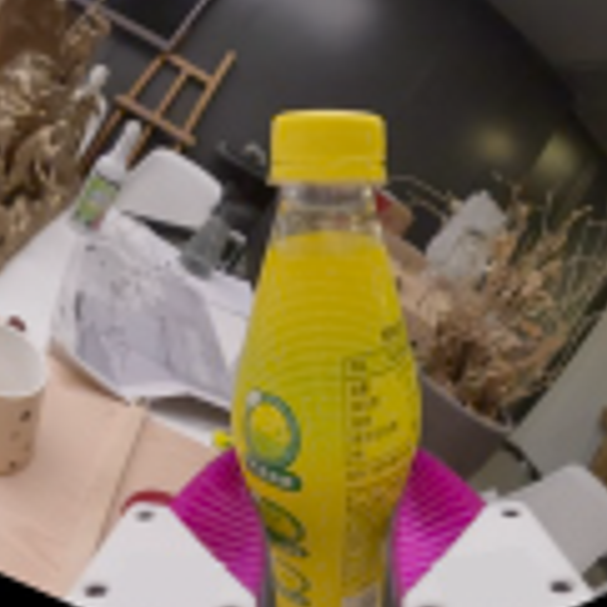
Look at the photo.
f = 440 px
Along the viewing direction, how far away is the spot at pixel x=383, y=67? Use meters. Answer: Looks like 2.30 m.
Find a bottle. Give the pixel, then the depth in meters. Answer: x=323, y=393, 0.10 m
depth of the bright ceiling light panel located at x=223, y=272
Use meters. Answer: I don't see the bright ceiling light panel anywhere in the frame.
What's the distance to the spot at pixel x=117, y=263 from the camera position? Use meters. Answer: About 0.72 m from the camera.
